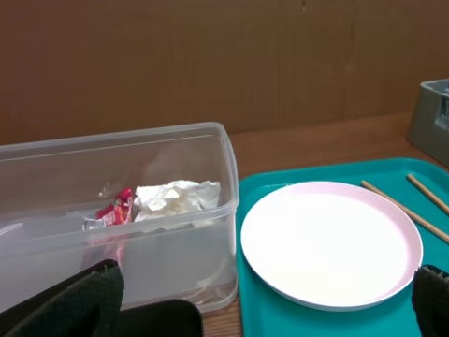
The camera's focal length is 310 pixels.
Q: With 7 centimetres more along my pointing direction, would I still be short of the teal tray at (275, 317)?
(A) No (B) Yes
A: B
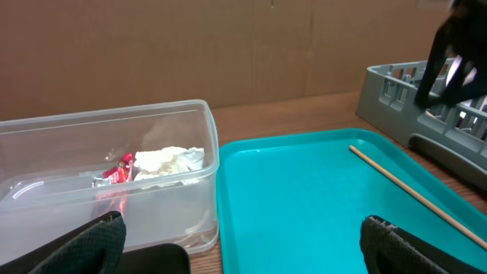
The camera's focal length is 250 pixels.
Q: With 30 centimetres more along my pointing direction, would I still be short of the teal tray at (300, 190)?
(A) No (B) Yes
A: A
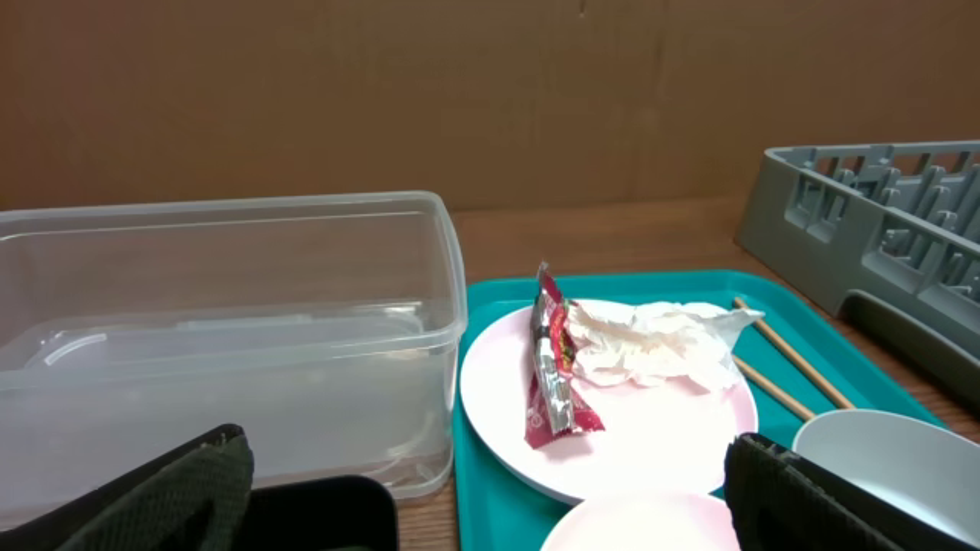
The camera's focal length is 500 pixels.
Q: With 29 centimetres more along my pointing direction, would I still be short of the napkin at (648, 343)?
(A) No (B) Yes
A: A
